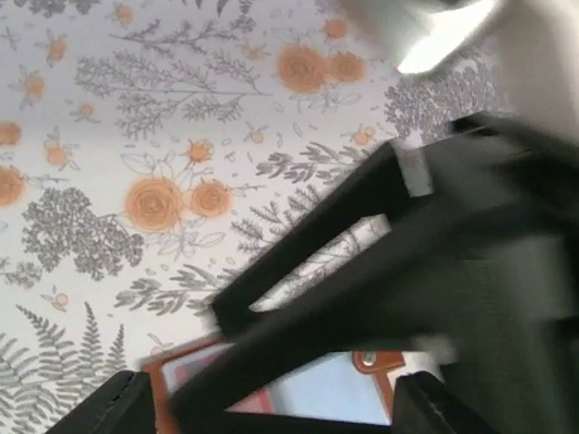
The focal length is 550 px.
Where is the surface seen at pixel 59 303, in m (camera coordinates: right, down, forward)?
(-0.153, 0.057, 0.357)

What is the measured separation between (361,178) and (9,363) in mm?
289

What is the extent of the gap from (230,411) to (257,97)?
34.8 centimetres

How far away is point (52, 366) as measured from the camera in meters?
0.346

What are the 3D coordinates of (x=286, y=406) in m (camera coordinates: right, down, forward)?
(-0.002, 0.126, 0.366)

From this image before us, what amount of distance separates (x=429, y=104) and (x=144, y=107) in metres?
0.247

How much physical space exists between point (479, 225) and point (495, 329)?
0.057ft

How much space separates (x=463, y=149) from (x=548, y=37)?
0.029m

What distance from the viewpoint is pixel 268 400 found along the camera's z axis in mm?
365

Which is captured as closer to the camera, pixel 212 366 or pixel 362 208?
pixel 212 366

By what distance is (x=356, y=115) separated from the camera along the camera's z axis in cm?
46.2

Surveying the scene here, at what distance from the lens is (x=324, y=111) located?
455mm

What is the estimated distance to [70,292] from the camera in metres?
0.361

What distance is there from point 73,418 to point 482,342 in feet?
0.211

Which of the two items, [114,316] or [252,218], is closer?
[114,316]

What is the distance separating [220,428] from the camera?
123 mm

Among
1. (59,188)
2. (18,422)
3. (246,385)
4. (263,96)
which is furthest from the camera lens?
(263,96)

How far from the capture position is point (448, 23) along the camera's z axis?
103 millimetres

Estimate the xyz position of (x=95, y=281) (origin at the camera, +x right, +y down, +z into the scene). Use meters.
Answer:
(-0.133, 0.044, 0.367)

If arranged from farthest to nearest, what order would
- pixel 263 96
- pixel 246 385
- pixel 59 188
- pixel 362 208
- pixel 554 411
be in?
pixel 263 96, pixel 59 188, pixel 362 208, pixel 246 385, pixel 554 411

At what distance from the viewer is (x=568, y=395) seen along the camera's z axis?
92mm

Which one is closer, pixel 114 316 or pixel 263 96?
pixel 114 316

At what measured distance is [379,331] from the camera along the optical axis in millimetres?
101
